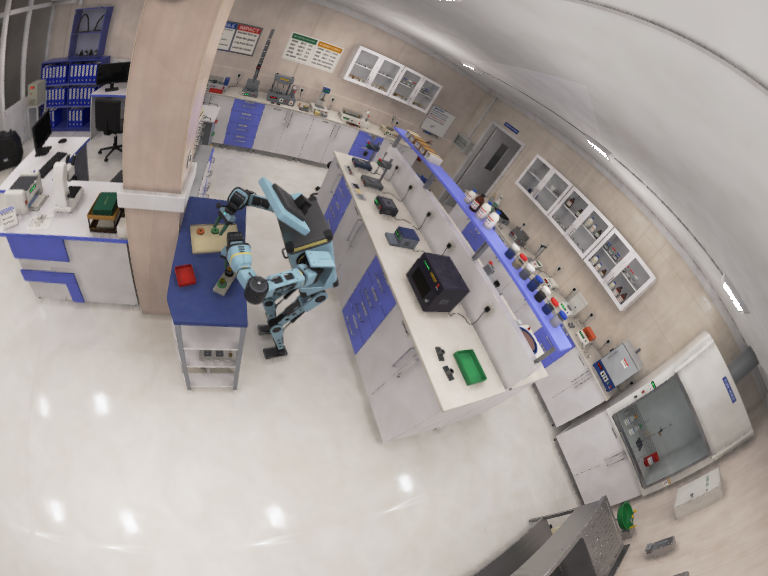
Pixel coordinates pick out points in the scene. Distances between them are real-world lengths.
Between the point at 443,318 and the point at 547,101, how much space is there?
241.8cm

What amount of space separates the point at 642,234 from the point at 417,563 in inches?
169.29

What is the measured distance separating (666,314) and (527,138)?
355.5 cm

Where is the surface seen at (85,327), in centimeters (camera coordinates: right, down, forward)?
(-232.1, 30.7, 148.2)

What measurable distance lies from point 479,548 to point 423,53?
6.72 meters

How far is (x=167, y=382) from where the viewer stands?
5.481 feet

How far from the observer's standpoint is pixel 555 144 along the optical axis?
3.85 m

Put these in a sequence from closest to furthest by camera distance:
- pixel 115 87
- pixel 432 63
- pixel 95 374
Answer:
pixel 95 374
pixel 115 87
pixel 432 63

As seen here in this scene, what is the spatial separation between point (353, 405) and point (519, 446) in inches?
78.15

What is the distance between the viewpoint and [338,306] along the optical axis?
2959 mm

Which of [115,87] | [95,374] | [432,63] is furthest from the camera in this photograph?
[432,63]

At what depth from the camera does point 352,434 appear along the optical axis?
2134mm

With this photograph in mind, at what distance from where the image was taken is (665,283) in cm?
251.5

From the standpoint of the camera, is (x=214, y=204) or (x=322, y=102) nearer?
(x=214, y=204)

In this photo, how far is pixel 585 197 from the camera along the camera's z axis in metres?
3.25

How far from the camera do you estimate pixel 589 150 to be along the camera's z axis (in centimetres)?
302.5

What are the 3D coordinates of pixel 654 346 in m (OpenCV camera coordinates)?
(3.351, 0.725, 2.583)

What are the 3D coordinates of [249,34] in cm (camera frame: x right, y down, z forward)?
(-200.0, -376.9, 299.2)

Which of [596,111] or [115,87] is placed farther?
[115,87]

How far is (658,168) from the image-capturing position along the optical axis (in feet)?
3.98

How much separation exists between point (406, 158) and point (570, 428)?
5.07 m

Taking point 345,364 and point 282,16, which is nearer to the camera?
point 345,364

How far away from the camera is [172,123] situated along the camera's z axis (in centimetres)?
101.7
